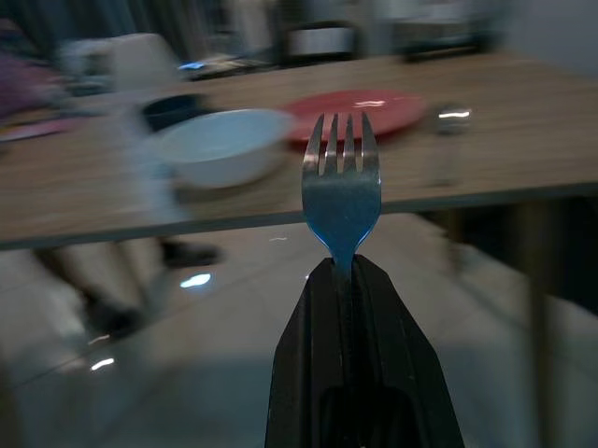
**Question:** Quick one: how much further out is the spot at 319,222 than the spot at 334,308? Tell me briefly.
**Answer:** 3.4 cm, approximately.

**Question:** camera to the spot at 346,245 distance pls
Tell me briefly.
**Answer:** 10.9 cm or so.

**Question:** From the camera's point of view, which is nearer: the spot at 355,179 or the spot at 65,133? Tell me briefly.
**Answer:** The spot at 355,179 is closest.

